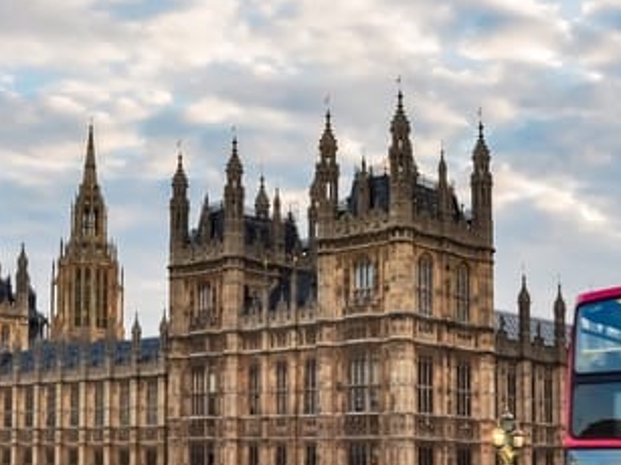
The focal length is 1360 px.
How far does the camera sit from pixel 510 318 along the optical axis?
79.6 m

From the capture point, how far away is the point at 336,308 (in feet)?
202

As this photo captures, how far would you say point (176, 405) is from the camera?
68740 mm

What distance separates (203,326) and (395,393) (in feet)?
44.7

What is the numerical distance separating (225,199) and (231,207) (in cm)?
77

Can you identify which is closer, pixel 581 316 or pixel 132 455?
pixel 581 316

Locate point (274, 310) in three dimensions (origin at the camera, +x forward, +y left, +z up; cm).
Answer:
(6583, 176, -378)

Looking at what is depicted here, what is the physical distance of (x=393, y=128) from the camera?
60.3 meters

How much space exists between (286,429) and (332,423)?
3.39 m

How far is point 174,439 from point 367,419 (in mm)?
13442

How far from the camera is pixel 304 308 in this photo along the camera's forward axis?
63.7 metres

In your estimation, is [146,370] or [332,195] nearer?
[332,195]

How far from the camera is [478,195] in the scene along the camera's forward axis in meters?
63.5

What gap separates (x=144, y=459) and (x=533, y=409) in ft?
74.2

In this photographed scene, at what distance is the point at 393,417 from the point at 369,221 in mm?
8698

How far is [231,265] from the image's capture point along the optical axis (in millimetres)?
66779

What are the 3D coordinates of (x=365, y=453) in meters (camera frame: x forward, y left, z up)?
(60.15, -2.42, -9.79)

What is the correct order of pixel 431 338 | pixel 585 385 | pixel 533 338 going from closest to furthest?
pixel 585 385
pixel 431 338
pixel 533 338

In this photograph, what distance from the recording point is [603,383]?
16460 mm

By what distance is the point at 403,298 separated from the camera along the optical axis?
5883cm

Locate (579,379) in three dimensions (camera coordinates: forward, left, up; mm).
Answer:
(16711, -3309, -1805)

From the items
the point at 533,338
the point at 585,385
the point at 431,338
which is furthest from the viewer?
the point at 533,338

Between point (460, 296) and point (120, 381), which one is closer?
point (460, 296)
